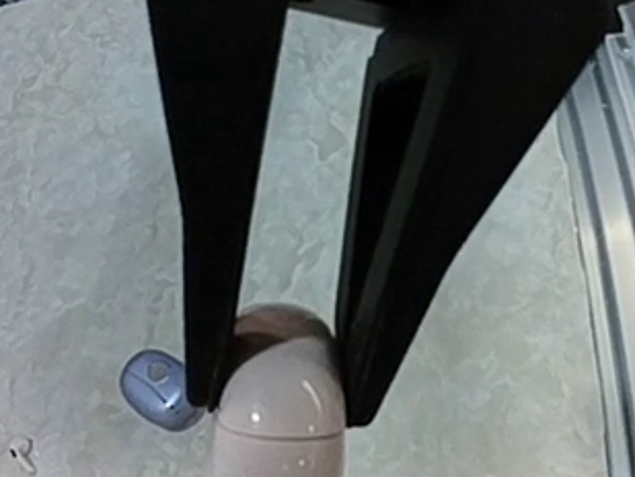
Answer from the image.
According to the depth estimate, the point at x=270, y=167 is 59.3cm from the camera.
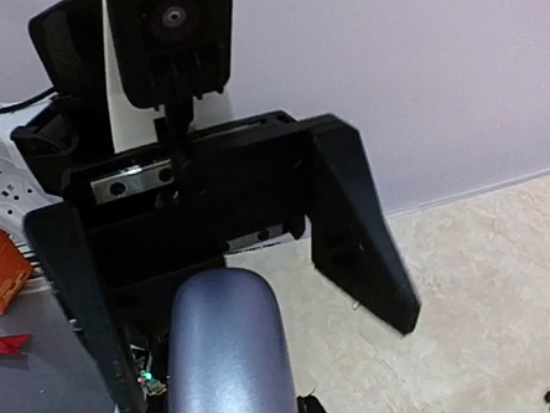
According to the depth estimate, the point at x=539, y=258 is 48.3cm from the camera.
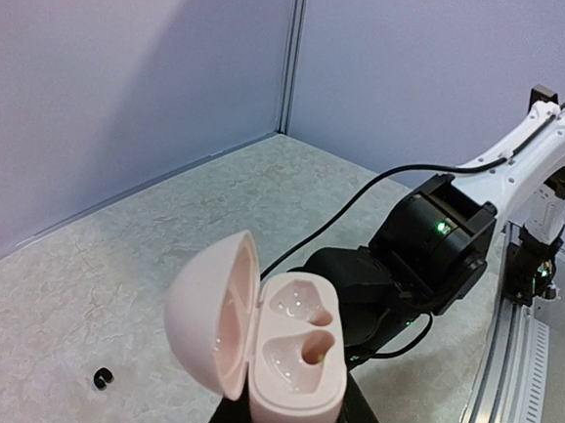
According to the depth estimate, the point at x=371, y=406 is 34.9cm from the camera.
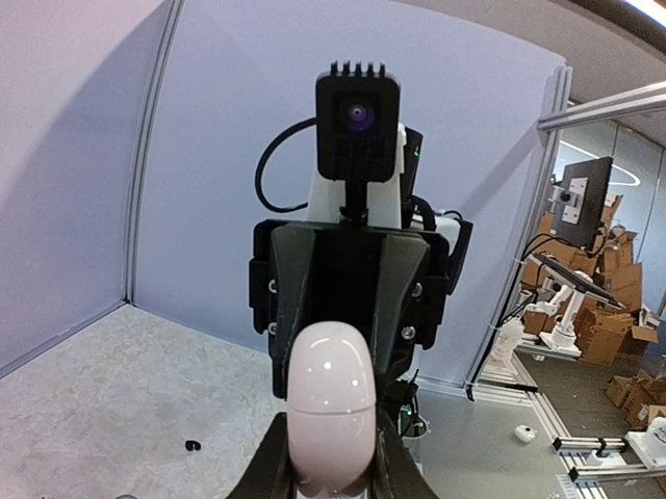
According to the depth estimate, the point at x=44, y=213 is 58.1cm from the camera.
